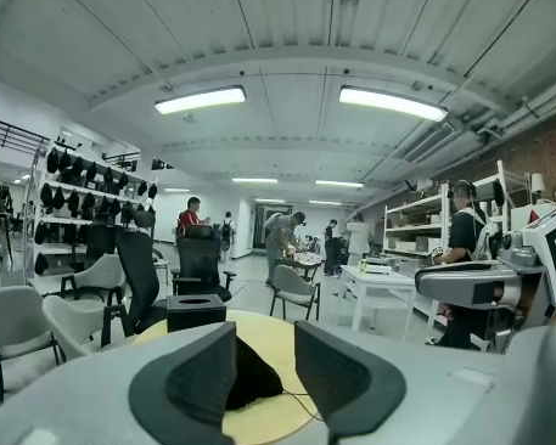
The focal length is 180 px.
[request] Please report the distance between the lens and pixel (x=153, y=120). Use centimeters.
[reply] About 258 centimeters.
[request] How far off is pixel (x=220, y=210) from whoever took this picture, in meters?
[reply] Depth: 4.93 meters.
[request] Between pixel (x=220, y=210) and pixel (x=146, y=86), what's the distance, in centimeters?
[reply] Close to 359 centimeters.
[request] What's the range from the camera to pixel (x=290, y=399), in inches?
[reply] 12 inches.
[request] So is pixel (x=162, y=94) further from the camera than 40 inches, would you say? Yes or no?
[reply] Yes
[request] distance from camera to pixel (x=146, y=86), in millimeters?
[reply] 1578 millimeters or so.
